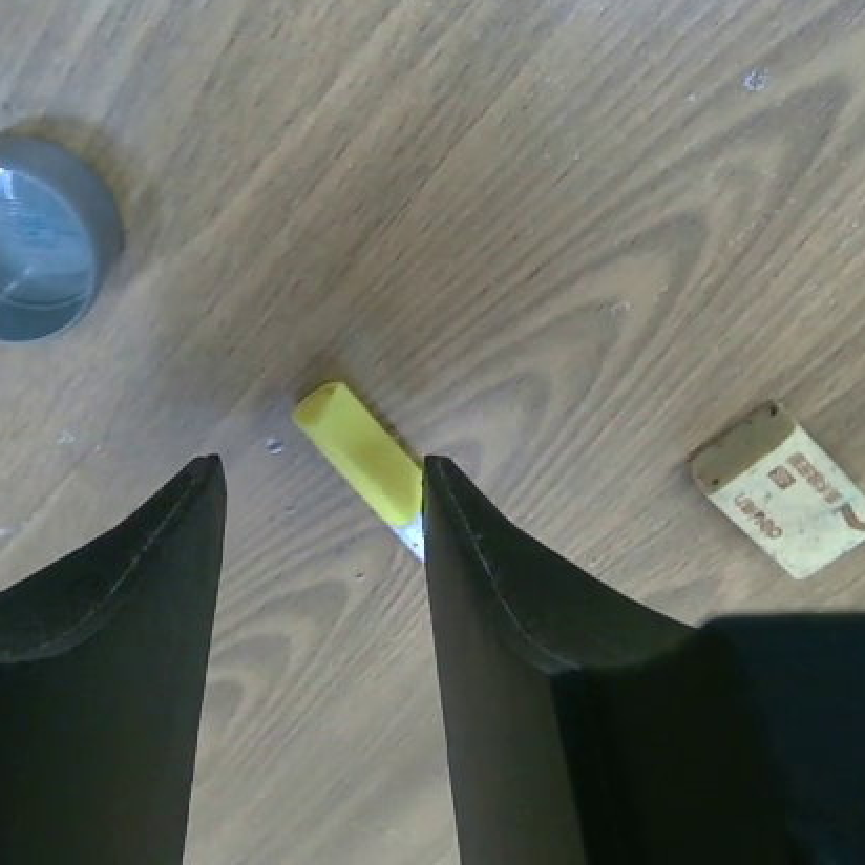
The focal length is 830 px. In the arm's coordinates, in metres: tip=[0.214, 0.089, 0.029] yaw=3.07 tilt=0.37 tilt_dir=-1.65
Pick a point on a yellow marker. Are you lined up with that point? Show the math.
Yellow marker: at (332, 414)
Spot straight below the gripper: (322, 438)
Offset right in the picture ≈ 0.003 m
Offset up in the picture ≈ 0.004 m
Picture right, in the arm's axes = (cos(yaw), sin(yaw)) = (cos(3.07), sin(3.07)) = (-0.997, 0.072)
Picture up, in the arm's axes = (-sin(yaw), cos(yaw)) = (-0.072, -0.997)
Move = offset right · picture right + offset up · picture up = 0.003 · (-0.997, 0.072) + 0.004 · (-0.072, -0.997) = (-0.003, -0.004) m
Goal = tip + move = (0.214, 0.089) + (-0.003, -0.004) = (0.211, 0.085) m
Distance to move = √((-0.003)² + (-0.004)²) = 0.005 m
Lined up (within 0.02 m)? 0.005 < 0.02, so yes
